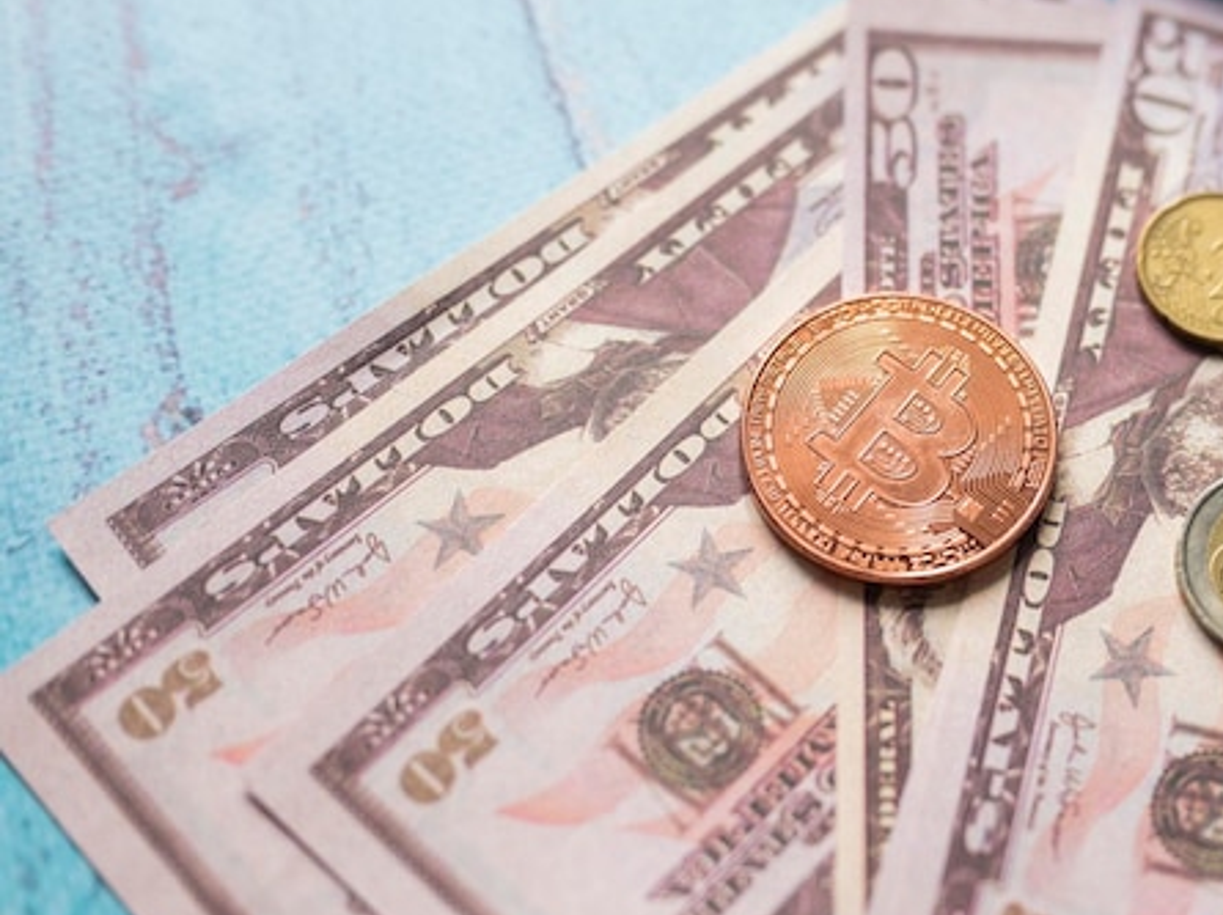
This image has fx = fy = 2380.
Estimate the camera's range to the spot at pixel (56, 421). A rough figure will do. ~30 cm
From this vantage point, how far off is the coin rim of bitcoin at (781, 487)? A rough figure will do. ~30 cm
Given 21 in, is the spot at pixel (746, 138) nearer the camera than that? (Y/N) Y
